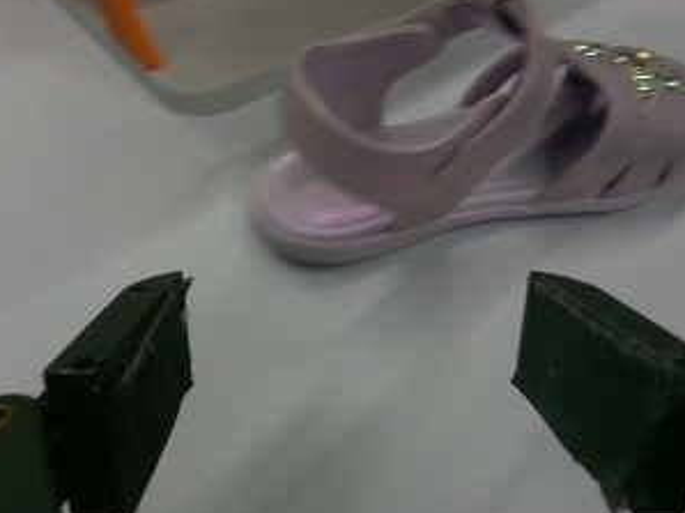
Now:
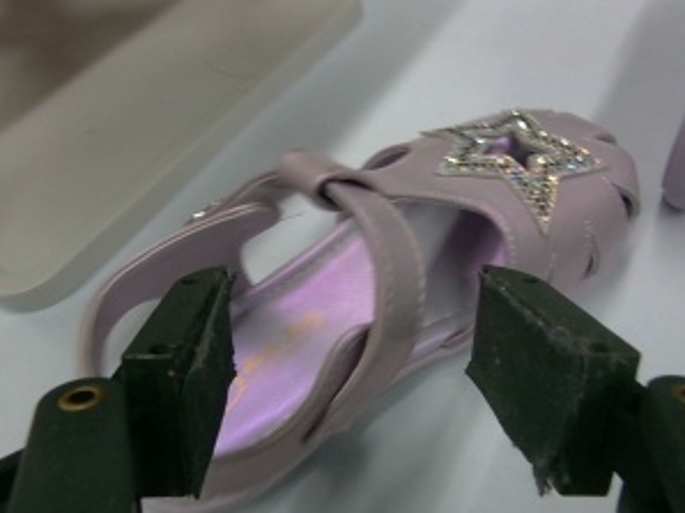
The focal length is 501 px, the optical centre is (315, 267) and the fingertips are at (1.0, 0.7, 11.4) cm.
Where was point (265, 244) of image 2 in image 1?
[406, 104]
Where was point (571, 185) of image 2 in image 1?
[671, 95]
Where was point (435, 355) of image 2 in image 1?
[517, 208]
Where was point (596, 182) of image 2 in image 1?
out of view
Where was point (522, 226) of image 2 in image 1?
[626, 104]
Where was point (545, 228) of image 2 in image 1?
[643, 114]
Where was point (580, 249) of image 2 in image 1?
[660, 152]
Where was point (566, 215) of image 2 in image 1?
[661, 114]
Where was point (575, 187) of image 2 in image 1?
[674, 99]
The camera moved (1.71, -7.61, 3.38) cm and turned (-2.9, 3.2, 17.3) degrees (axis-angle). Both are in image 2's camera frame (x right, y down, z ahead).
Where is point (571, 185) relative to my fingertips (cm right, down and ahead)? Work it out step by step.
Same point in image 1: (671, 95)
Lens distortion: small
Corrected for the turn = (671, 95) rotated by (2.9, -3.2, -17.3) degrees = (569, -21)
Parallax in y = -21 - 185 = -206 px
Pixels from centre = -21 - 267 = -288 px
Depth = (focal length * move down - pixels from centre * move ahead) / parallax = (501 * (-7.61) - (-288) * 3.38) / (-206) = (-3812.61 - (-973.44)) / (-206) = -2839.17 / (-206) = 13.8 cm
Right of the camera = (x - centre x) * depth / focal length = (571 - 315) * 13.8 / 501 = 7.1 cm
Down from the camera = (y - centre y) * depth / focal length = (185 - 267) * 13.8 / 501 = -2.3 cm
From the fingertips = (right, down, depth) - fingertips = (7.1, -2.3, 13.8) - (1.0, 0.7, 11.4) = (6.1, -3.0, 2.4) cm
Would closing now pinch that exact spot? no
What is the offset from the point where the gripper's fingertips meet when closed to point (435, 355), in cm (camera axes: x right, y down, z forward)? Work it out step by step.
Same point in image 1: (517, 208)
Lens distortion: small
Corrected for the turn = (517, 208) rotated by (2.9, -3.2, -17.3) degrees = (457, 131)
Parallax in y = 131 - 355 = -224 px
Pixels from centre = 131 - 267 = -136 px
Depth = (focal length * move down - pixels from centre * move ahead) / parallax = (501 * (-7.61) - (-136) * 3.38) / (-224) = (-3812.61 - (-459.68)) / (-224) = -3352.93 / (-224) = 15.0 cm
Right of the camera = (x - centre x) * depth / focal length = (435 - 315) * 15.0 / 501 = 3.6 cm
Down from the camera = (y - centre y) * depth / focal length = (355 - 267) * 15.0 / 501 = 2.6 cm
From the fingertips = (right, down, depth) - fingertips = (3.6, 2.6, 15.0) - (1.0, 0.7, 11.4) = (2.6, 1.9, 3.6) cm
Would closing now pinch that exact spot? no
